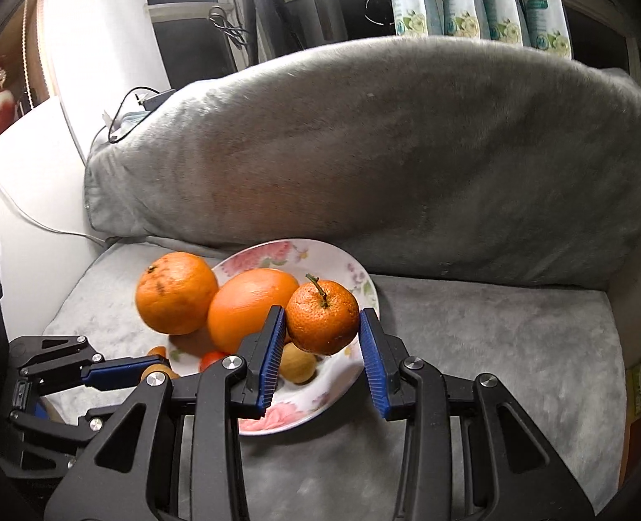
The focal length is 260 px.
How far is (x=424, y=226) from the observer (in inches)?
7.35

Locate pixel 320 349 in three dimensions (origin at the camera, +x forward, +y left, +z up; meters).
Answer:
(0.112, 0.000, -0.040)

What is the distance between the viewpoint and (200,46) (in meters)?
0.60

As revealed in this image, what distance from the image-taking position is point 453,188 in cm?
15.5

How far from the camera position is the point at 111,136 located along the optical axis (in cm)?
25.6

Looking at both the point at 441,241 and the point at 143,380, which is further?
the point at 441,241

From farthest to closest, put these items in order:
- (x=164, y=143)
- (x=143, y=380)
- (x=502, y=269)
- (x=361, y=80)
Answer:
(x=164, y=143) > (x=502, y=269) > (x=361, y=80) > (x=143, y=380)

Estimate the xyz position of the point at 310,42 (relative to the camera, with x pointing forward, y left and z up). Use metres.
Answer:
(0.924, 0.046, 1.069)

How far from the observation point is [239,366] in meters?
0.08

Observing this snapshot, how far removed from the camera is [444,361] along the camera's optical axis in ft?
0.52

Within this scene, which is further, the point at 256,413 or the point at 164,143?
the point at 164,143

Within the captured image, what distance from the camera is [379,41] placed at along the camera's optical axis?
0.11 m

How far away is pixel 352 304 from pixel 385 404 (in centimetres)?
5.5

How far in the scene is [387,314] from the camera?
0.659ft

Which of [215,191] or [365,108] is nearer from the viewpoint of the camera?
[365,108]

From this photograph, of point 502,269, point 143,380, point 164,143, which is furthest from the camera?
point 164,143

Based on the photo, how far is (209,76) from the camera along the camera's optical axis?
0.71 meters

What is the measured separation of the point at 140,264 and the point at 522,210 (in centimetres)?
49.1

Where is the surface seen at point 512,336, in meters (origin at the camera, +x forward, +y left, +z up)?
(0.150, -0.147, -0.060)

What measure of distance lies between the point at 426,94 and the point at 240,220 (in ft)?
0.64

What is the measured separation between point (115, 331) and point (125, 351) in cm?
5.2

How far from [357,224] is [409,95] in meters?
0.11

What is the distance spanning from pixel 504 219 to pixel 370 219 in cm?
10.7
